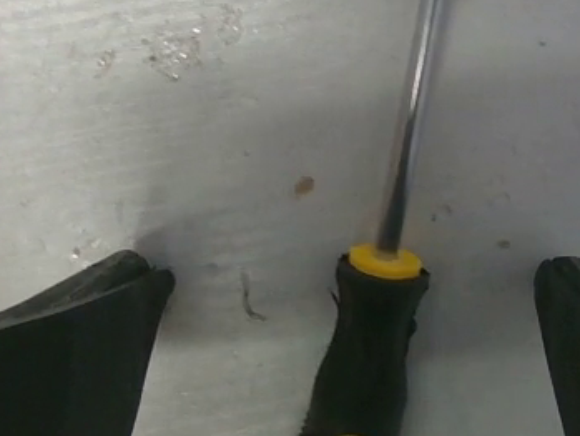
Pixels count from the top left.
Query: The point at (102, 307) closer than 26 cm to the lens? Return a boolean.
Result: true
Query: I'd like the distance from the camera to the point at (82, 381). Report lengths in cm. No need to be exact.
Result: 11 cm from the camera.
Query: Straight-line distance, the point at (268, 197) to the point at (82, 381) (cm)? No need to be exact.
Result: Best guess: 5 cm.
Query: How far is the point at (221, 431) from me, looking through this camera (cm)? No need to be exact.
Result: About 17 cm.
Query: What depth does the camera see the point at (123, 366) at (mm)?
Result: I'd estimate 134 mm.
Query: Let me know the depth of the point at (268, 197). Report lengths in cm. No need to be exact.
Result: 15 cm, roughly.
